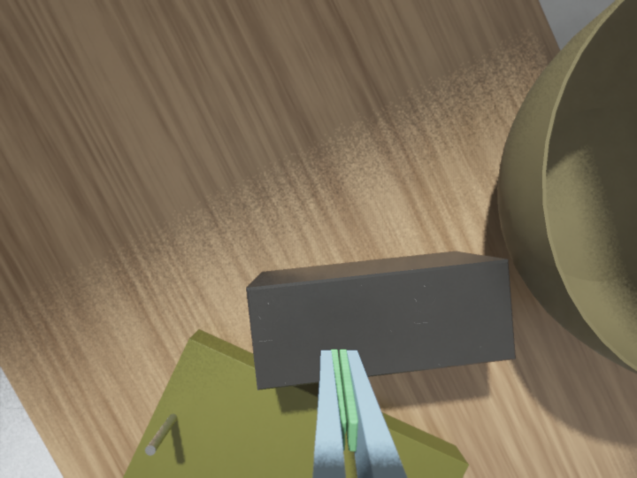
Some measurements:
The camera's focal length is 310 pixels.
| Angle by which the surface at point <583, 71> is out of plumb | 45 degrees |
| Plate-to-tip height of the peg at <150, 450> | 29 mm |
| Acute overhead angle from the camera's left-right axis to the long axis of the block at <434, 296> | 6 degrees |
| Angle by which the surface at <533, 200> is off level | 89 degrees |
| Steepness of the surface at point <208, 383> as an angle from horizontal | 0 degrees |
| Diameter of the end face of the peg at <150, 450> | 5 mm |
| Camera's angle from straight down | 3 degrees |
